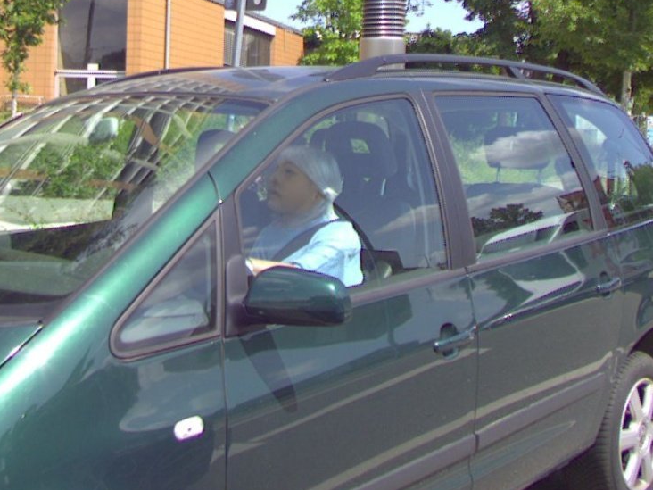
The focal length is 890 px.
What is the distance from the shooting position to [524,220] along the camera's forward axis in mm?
3827

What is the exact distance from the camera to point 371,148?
3022 millimetres

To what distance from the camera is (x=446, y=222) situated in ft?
13.2

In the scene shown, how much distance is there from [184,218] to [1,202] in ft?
2.98

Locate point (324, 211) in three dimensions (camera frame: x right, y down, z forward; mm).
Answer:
(-25, -164, 4508)

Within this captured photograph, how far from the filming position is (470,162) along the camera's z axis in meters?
3.11

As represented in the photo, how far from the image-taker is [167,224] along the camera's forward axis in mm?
3898

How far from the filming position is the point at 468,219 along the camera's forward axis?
3.97 metres

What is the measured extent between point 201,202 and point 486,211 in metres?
1.19

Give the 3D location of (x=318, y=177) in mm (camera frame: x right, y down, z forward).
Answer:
(-36, -217, 2972)

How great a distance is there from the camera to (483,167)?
3036 mm

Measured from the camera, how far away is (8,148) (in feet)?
9.97

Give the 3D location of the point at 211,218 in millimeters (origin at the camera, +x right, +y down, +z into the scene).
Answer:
(-499, -106, 3813)

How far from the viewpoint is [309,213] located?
15.3 ft

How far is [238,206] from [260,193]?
12 centimetres
